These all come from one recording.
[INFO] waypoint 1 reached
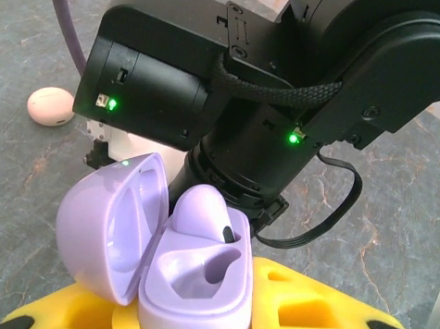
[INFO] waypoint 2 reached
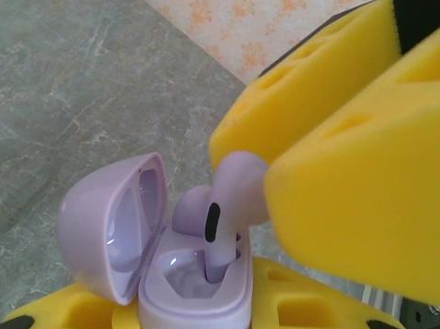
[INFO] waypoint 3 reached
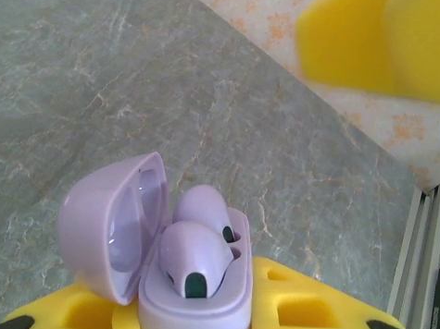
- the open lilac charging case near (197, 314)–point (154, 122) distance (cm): 34.7
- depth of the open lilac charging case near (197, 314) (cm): 5.8
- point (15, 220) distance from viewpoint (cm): 25.5
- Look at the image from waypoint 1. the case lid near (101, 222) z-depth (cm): 5.9
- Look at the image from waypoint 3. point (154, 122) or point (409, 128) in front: point (154, 122)
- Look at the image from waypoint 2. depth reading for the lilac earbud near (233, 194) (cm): 7.4
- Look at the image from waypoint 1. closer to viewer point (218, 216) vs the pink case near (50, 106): point (218, 216)
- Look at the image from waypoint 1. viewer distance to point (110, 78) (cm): 14.6
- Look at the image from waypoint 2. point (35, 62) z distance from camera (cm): 40.5
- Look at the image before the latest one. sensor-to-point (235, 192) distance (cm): 7.4
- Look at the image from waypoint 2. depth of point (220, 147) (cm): 8.4
